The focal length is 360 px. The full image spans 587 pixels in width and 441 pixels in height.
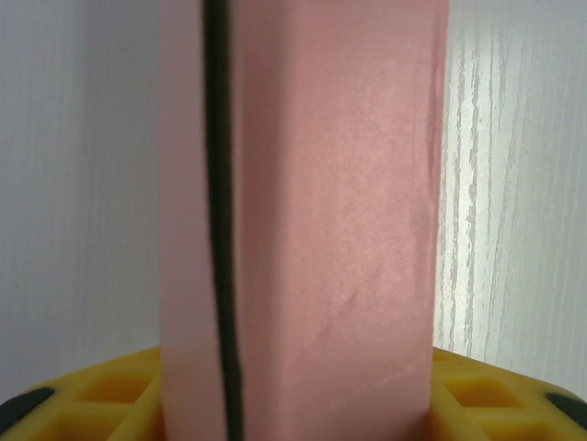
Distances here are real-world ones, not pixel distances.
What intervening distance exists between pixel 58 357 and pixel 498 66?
22.7 cm

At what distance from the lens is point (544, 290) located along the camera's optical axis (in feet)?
0.511

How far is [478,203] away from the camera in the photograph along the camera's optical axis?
0.153m

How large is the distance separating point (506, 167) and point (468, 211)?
0.079 ft

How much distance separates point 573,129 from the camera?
14.9cm

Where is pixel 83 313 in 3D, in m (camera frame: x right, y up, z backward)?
(-0.093, -0.041, -0.158)

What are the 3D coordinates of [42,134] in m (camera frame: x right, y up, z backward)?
(-0.107, 0.036, -0.151)

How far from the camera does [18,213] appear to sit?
0.154 metres

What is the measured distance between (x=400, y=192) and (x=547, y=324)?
5.69 inches

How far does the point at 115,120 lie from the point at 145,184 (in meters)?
0.030

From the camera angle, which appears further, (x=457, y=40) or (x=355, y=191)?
(x=457, y=40)

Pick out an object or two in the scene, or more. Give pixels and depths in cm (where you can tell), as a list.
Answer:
- dark slit (217, 210)
- box (329, 229): 5.7 cm

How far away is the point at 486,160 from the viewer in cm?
15.1

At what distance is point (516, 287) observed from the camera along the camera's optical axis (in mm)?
156

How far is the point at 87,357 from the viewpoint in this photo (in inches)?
6.29

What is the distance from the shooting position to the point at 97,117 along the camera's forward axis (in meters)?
0.150

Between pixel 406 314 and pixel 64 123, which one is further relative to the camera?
pixel 64 123
